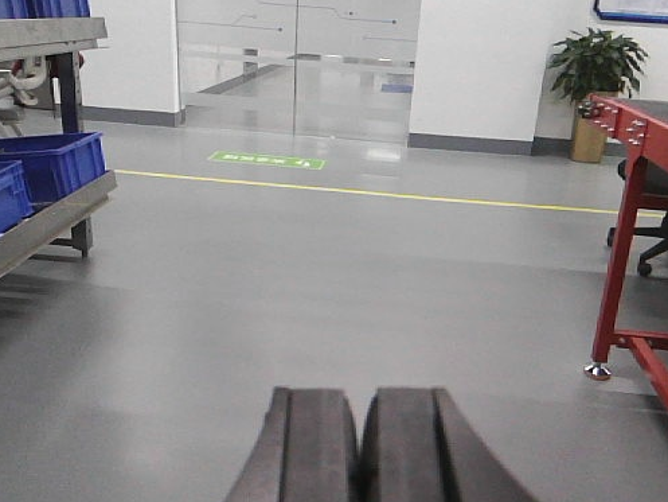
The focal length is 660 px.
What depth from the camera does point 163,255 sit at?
273.0 centimetres

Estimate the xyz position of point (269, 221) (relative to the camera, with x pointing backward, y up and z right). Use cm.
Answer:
(-320.5, 14.1, -30.8)

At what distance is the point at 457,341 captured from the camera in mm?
2145

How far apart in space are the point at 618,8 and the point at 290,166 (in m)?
2.729

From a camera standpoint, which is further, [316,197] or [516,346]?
[316,197]

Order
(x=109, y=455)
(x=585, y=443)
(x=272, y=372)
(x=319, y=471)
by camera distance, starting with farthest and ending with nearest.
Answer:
(x=272, y=372), (x=585, y=443), (x=109, y=455), (x=319, y=471)

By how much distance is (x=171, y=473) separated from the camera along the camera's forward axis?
1508 millimetres

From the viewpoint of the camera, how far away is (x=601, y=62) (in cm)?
456.6

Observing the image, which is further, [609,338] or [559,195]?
[559,195]

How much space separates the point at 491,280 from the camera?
8.667 feet

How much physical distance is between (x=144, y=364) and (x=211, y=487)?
578 millimetres

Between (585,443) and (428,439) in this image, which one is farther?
(585,443)

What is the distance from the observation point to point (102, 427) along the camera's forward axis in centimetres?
165.3

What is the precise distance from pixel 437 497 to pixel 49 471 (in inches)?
63.70

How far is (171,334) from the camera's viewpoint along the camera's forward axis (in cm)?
210.7

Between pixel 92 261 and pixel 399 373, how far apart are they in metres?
1.363

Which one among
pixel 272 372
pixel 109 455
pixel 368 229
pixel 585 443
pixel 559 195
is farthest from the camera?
pixel 559 195

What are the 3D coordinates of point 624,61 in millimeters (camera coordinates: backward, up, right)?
(-4582, 1321, 2022)

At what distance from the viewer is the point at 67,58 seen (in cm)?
238.7

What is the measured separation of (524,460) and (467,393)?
29.8 centimetres

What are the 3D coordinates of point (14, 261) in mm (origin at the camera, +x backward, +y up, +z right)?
(-1866, -30, -873)

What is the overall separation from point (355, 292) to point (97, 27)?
1.276m

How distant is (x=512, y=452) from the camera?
1618 millimetres
